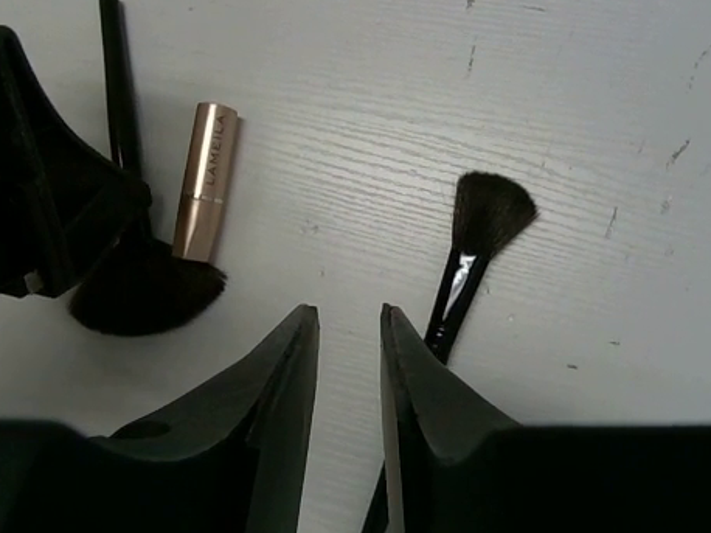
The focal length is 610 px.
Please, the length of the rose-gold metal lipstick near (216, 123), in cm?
around 7.9 cm

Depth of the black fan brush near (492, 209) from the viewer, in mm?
It's 283 mm away.

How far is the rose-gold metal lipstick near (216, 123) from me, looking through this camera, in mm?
I'd say 304 mm.

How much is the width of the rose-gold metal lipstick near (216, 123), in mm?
Close to 22 mm.

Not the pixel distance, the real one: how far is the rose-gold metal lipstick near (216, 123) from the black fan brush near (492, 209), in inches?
That's roughly 5.6 in.

